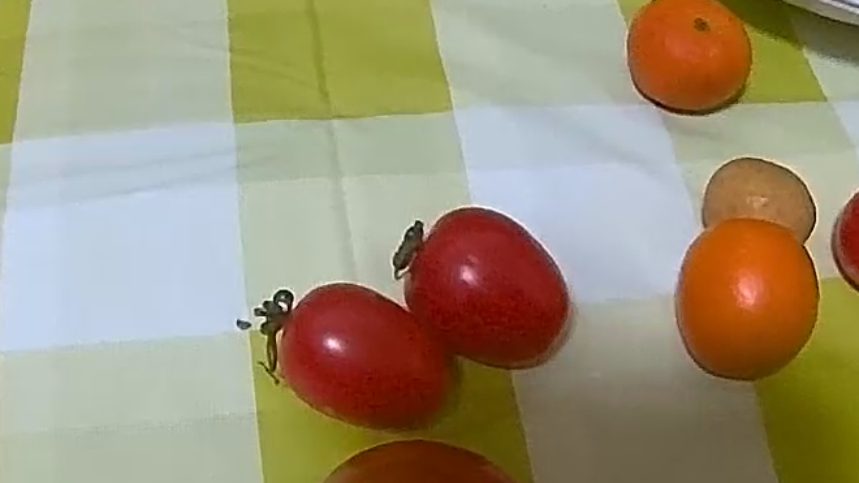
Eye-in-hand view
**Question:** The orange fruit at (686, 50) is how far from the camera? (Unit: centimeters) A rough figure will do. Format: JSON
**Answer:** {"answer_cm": 24}

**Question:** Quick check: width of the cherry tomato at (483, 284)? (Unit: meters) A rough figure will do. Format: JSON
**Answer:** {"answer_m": 0.04}

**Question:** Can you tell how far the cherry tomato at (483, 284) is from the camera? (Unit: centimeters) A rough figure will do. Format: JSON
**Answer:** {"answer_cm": 20}

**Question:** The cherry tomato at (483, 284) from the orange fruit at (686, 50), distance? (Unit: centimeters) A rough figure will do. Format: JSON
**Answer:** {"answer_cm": 9}

